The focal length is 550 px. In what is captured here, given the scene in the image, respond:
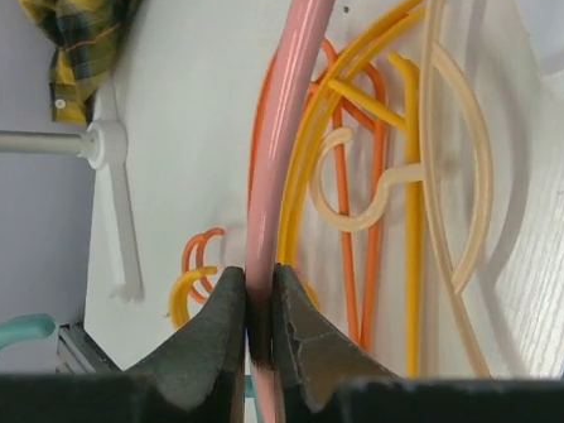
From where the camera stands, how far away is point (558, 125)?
0.903 feet

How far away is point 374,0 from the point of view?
0.356 m

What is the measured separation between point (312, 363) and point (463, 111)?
249mm

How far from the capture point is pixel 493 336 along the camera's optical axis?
0.998ft

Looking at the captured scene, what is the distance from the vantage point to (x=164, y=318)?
570 mm

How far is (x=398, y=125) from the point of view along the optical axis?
0.326 meters

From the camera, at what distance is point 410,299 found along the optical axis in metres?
0.331

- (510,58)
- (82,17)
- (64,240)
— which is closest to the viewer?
(510,58)

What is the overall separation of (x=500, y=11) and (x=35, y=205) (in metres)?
0.634

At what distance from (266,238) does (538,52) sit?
20.6cm

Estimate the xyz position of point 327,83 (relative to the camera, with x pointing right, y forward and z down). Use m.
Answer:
(0.028, 0.339, -0.079)

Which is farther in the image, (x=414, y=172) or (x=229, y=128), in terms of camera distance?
(x=229, y=128)

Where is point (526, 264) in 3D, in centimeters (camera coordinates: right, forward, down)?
(12.8, 28.9, 2.8)

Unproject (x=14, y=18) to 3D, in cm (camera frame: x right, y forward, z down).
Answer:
(-32.3, 64.5, -23.3)

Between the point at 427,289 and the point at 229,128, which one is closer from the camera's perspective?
the point at 427,289

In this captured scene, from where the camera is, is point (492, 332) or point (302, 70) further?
point (492, 332)

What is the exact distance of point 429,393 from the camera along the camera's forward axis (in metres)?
0.034

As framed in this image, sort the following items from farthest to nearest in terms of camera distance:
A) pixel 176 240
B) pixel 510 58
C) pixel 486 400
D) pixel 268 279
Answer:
1. pixel 176 240
2. pixel 510 58
3. pixel 268 279
4. pixel 486 400

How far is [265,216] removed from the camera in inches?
4.77

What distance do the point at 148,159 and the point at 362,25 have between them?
0.998 feet

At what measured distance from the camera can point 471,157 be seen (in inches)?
12.16

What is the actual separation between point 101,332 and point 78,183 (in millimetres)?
212
